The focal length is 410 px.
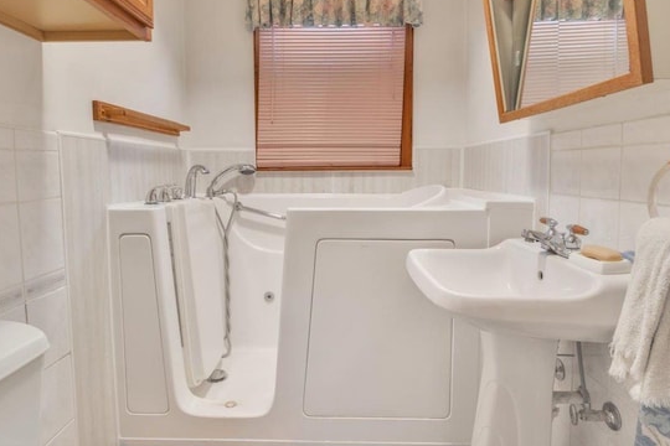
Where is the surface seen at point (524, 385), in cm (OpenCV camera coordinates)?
(49, 42, 111)

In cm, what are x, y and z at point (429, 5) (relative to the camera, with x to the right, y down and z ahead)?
(55, -126, 235)

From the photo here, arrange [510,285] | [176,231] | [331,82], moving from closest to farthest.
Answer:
[510,285] → [176,231] → [331,82]

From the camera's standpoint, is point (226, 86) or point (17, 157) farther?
point (226, 86)

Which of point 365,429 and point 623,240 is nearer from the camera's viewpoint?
point 623,240

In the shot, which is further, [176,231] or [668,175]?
[176,231]

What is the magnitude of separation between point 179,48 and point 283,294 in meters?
1.65

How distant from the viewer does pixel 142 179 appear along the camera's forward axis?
1748 millimetres

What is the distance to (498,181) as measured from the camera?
1.90 m

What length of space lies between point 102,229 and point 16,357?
0.72 m

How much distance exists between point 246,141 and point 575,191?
5.80 ft

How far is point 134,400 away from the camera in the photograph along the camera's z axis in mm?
1474

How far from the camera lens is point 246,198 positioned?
7.43 feet

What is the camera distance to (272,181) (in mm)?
2454

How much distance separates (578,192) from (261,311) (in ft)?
5.04

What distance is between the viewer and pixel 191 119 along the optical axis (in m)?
2.43

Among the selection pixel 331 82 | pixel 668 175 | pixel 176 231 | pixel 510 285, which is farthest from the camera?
pixel 331 82

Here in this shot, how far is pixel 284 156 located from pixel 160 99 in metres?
0.76

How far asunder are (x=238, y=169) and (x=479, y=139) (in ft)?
4.33

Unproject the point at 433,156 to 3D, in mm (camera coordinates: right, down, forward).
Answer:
(588, -399, 2468)

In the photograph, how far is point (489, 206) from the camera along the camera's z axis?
4.66ft

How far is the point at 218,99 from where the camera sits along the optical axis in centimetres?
242

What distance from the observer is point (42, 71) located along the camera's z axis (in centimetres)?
112
